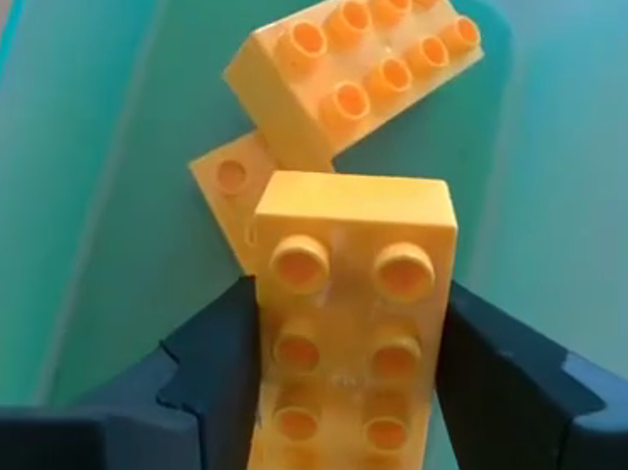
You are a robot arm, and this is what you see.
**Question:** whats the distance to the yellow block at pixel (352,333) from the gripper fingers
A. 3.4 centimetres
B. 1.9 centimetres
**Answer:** B

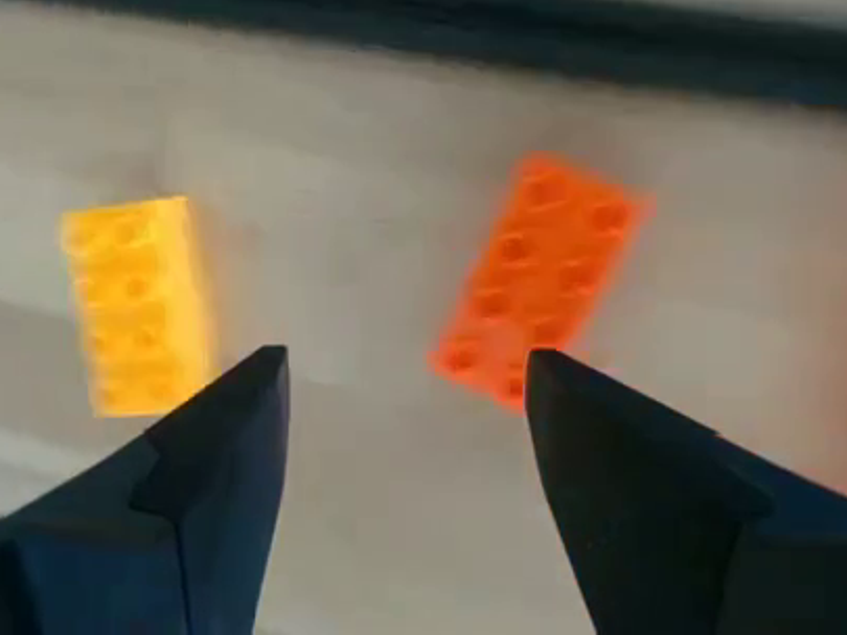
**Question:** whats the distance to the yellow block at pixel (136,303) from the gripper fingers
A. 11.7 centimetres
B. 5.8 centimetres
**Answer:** A

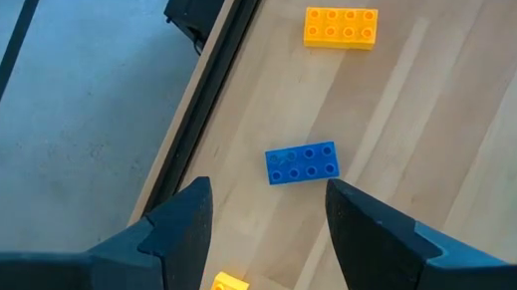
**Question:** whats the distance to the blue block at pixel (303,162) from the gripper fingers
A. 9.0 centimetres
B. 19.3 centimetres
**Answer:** B

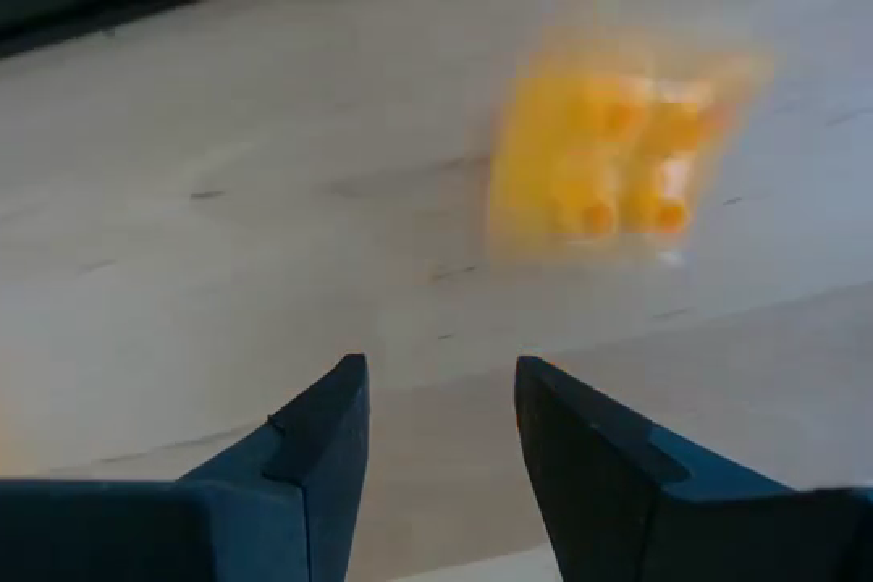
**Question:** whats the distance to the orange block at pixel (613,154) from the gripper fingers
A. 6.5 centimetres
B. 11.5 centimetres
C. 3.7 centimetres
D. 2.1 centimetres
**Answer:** A

